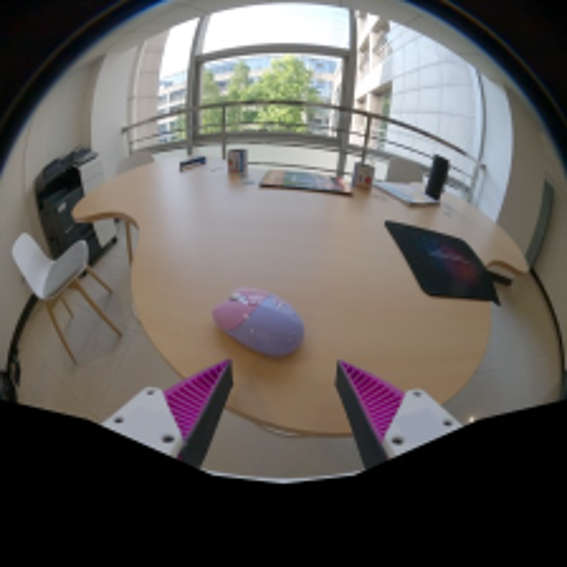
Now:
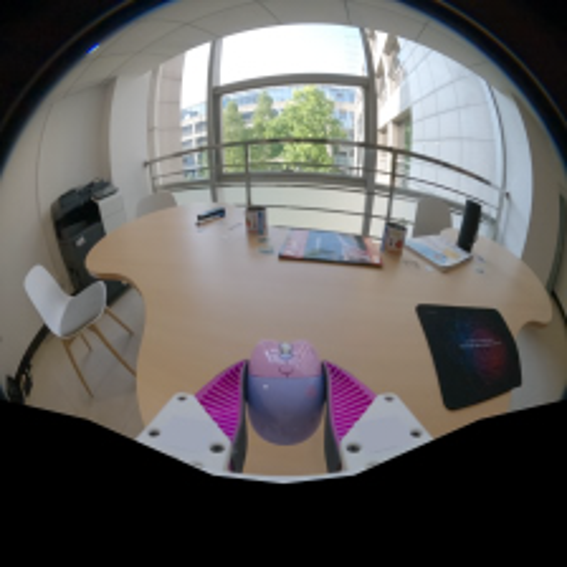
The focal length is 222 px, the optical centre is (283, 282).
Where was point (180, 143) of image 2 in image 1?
[156, 110]
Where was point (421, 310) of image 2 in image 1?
[389, 225]
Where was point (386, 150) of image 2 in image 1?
[360, 114]
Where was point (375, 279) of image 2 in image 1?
[347, 205]
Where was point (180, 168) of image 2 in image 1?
[157, 132]
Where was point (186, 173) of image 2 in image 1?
[162, 136]
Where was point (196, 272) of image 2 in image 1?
[184, 198]
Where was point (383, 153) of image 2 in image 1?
[358, 116]
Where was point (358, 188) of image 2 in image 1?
[332, 147]
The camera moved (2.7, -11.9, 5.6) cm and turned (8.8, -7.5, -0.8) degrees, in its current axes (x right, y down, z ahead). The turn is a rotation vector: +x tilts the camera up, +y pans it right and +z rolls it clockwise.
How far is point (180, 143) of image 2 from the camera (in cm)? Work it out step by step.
Same point in image 1: (156, 110)
Lens distortion: too large to triangulate
Estimated depth ≈ 207.2 cm
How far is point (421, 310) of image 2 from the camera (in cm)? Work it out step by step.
Same point in image 1: (389, 225)
Lens distortion: too large to triangulate
Estimated depth ≈ 39.5 cm
